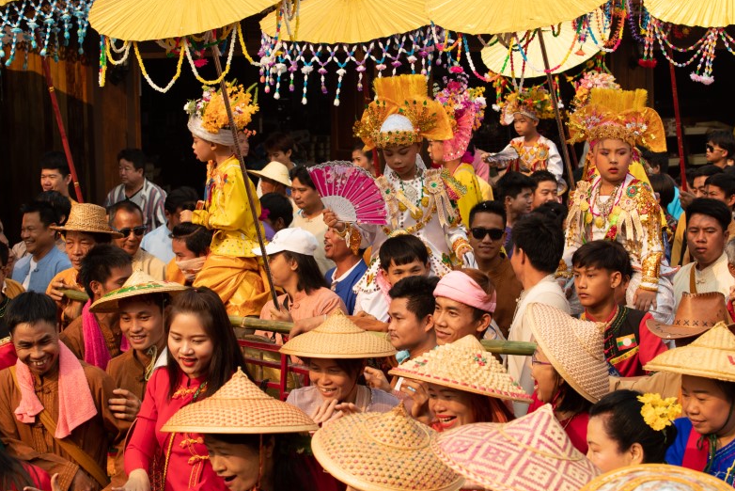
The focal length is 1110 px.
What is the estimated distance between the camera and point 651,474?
209 cm

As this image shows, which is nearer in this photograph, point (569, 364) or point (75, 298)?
point (569, 364)

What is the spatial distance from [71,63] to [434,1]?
16.8 feet

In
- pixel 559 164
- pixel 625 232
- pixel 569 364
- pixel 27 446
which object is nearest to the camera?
pixel 569 364

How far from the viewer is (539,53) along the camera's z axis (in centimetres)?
694

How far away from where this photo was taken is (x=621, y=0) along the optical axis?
6.00 m

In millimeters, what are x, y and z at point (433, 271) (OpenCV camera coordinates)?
(347, 135, 5786)

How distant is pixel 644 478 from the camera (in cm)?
207

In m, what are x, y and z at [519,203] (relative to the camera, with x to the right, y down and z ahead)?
(1.02, -0.28, 7.42)

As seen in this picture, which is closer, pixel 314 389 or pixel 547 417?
pixel 547 417

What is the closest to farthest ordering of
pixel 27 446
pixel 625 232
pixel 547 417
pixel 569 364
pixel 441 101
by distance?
pixel 547 417 < pixel 569 364 < pixel 27 446 < pixel 625 232 < pixel 441 101

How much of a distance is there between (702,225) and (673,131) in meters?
5.91

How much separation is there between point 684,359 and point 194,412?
61.5 inches

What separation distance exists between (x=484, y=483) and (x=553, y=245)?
241 centimetres

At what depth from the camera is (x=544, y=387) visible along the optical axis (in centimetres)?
385

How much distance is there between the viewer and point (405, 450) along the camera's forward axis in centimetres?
305

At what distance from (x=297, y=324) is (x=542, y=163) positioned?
4.61 metres

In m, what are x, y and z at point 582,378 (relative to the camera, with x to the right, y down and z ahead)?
(0.73, 0.45, 3.76)

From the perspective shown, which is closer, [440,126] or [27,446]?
[27,446]

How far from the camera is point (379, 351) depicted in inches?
165

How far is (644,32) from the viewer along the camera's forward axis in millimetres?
7213

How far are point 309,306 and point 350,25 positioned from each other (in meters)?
1.99

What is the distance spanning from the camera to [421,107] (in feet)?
20.7
